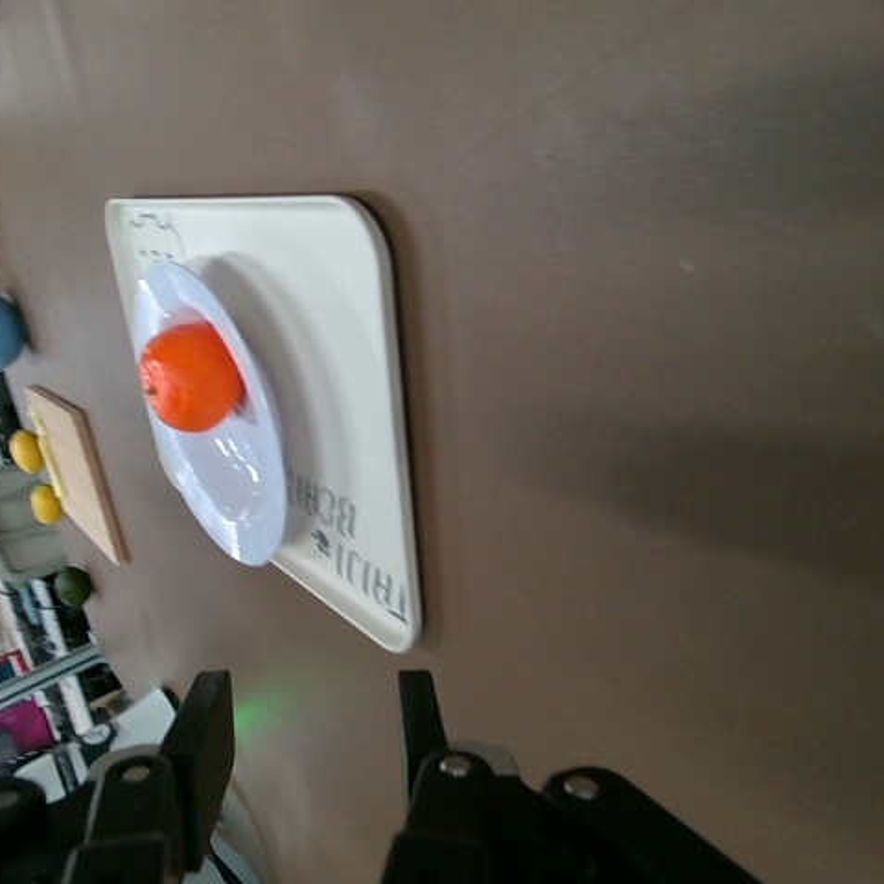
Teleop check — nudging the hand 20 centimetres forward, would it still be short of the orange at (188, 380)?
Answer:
yes
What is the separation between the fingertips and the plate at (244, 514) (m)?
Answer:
roughly 0.388 metres
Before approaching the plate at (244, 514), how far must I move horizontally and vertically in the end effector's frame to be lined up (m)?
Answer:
Go 0.074 metres left and 0.037 metres down.
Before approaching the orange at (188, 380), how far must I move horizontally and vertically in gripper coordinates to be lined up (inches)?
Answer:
Shift 3.9 inches left and 2.6 inches up.
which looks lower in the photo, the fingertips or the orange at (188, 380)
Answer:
The fingertips are lower in the photo.
